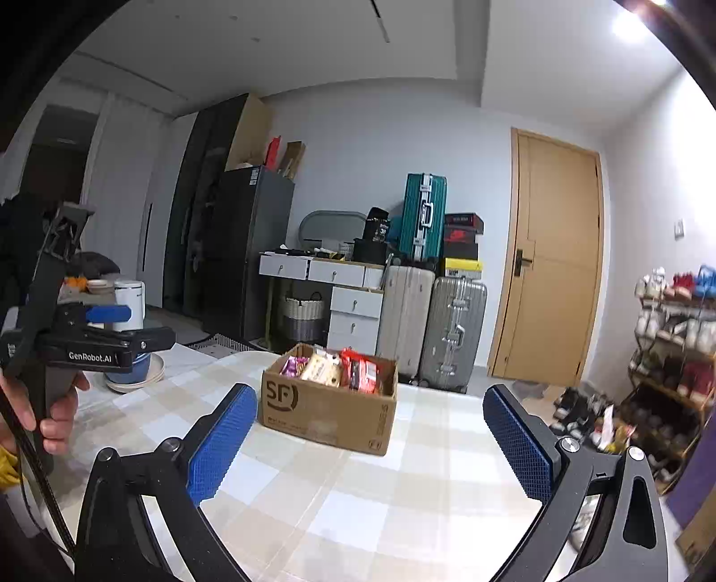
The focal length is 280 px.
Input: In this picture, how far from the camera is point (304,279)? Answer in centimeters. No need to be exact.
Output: 240
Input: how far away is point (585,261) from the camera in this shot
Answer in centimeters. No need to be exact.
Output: 224
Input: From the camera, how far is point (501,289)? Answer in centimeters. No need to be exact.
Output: 251
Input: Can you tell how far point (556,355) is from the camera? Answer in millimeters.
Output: 2367
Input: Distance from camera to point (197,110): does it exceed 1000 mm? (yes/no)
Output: yes
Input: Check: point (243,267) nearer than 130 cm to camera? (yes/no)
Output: no
